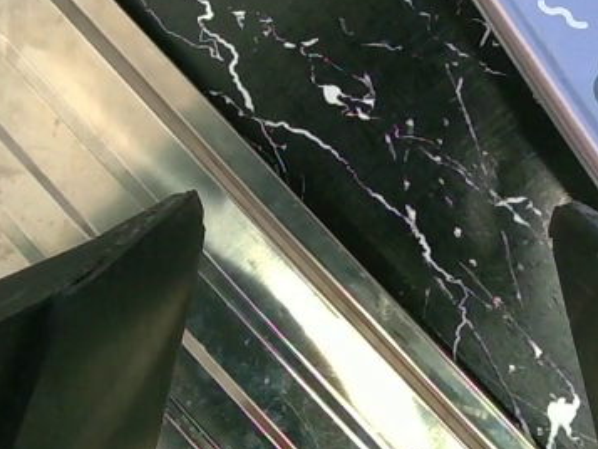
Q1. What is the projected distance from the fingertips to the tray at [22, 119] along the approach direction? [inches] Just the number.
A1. 2.8

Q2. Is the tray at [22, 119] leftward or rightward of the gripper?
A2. left

